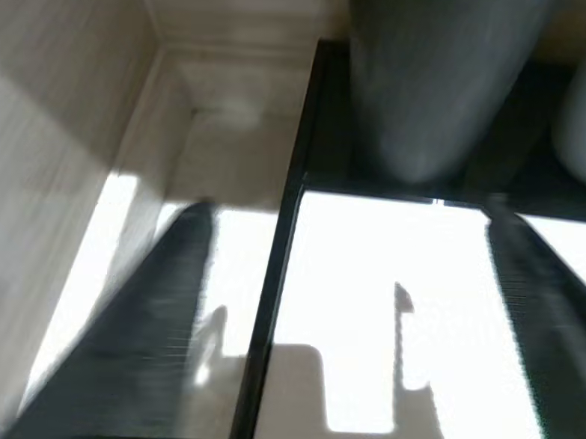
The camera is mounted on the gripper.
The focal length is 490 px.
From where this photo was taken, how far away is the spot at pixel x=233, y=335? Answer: Approx. 26.6cm.
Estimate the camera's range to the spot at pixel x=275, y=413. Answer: Approx. 18.6cm.
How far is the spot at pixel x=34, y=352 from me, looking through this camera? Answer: Approx. 21.7cm.
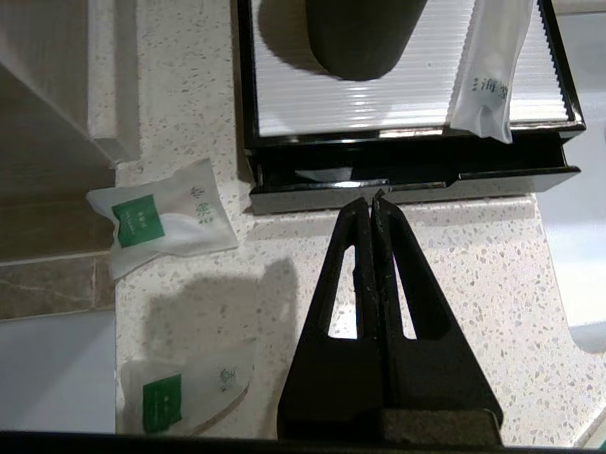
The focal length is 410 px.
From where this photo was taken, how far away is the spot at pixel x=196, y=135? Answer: Approx. 31.9cm.
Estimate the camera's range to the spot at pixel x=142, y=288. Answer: Approx. 28.8cm.
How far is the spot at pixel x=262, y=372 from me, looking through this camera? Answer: Approx. 27.3cm.
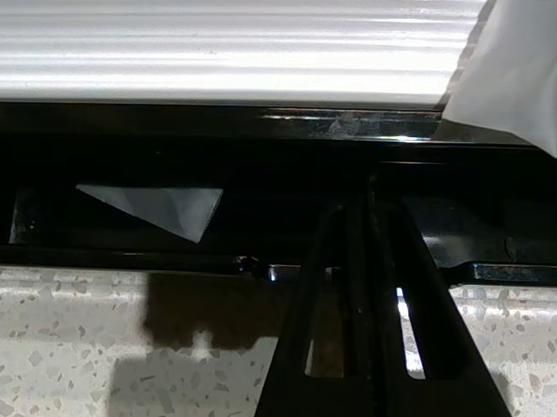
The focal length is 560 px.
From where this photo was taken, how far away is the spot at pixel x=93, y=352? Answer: Approx. 16.9cm.
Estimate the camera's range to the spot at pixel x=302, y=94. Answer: Approx. 11.0cm.
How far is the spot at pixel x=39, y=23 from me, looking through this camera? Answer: Approx. 12.0cm.
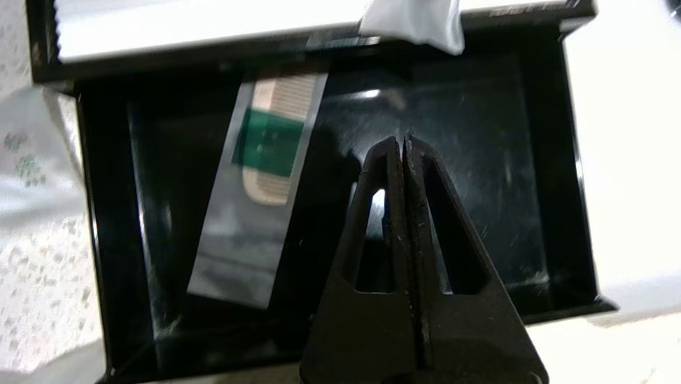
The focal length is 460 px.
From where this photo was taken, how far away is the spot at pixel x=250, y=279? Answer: Approx. 22.1cm.
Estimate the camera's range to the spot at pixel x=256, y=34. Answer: Approx. 17.1cm.
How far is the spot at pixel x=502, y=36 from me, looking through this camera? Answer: Approx. 18.3cm.
